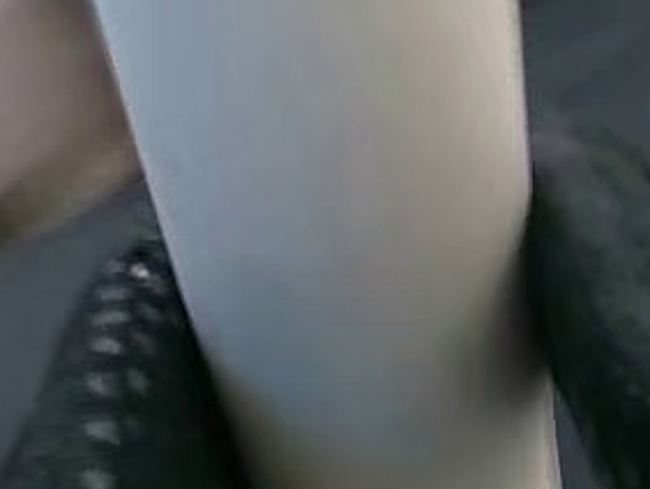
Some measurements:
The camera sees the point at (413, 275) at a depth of 70 millimetres.
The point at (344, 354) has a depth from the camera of 73 millimetres.
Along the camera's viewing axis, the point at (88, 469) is 64 millimetres out.
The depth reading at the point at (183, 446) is 73 millimetres.
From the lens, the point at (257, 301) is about 71 millimetres away.
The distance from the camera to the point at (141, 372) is 73 millimetres.
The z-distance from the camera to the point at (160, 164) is 69 millimetres.
